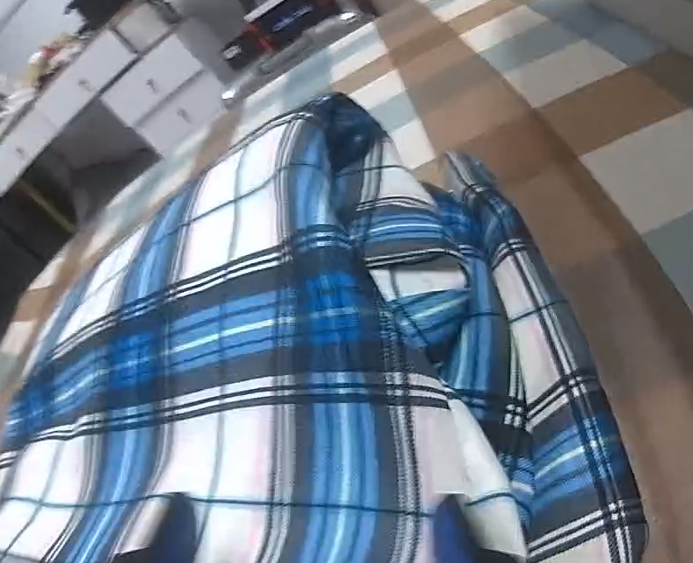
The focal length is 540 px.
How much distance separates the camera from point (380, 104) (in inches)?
15.19

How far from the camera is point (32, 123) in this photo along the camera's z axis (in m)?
1.533

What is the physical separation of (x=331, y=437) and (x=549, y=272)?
0.090m

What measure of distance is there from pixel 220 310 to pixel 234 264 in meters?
0.016

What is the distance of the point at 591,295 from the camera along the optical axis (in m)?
0.160

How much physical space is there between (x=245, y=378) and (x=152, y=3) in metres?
1.731

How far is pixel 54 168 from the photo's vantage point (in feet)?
6.476

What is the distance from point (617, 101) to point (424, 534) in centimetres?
22.1

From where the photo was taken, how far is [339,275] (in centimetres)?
15.2

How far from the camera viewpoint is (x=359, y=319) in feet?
0.470

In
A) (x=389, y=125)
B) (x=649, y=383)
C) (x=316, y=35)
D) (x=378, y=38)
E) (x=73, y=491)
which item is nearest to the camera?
(x=649, y=383)

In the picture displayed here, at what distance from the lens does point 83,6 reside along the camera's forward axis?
1421mm

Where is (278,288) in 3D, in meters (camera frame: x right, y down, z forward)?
(-0.020, 0.002, 0.157)

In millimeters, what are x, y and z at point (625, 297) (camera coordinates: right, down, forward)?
(86, 2, 152)

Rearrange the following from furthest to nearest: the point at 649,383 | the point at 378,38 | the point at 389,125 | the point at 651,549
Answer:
the point at 378,38 > the point at 389,125 > the point at 649,383 > the point at 651,549

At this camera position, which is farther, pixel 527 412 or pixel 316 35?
pixel 316 35

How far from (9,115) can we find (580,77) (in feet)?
6.130

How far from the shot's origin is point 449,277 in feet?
0.533

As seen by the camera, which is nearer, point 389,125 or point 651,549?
point 651,549

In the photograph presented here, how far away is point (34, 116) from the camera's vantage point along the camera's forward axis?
1520mm

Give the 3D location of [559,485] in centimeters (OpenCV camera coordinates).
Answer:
(5.2, 4.7, 11.6)

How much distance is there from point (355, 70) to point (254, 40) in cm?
104.2
